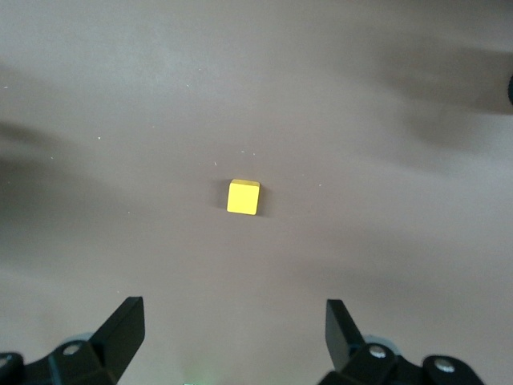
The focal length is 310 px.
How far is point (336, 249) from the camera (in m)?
0.584
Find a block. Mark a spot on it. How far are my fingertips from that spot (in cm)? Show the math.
Where the fingertips would meet: at (238, 306), depth ~ 16.4 cm
Block: at (242, 197), depth ~ 52.6 cm
Forward = object depth - fingertip depth = 52.6 - 16.4 = 36.2 cm
Right of the fingertips ~ -1.6 cm
Down from the fingertips ~ -5.3 cm
Total distance = sqrt(forward**2 + right**2 + down**2) = sqrt(36.2**2 + (-1.6)**2 + (-5.3)**2) = 36.6 cm
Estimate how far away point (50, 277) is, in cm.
63.1
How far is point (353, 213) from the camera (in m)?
0.569
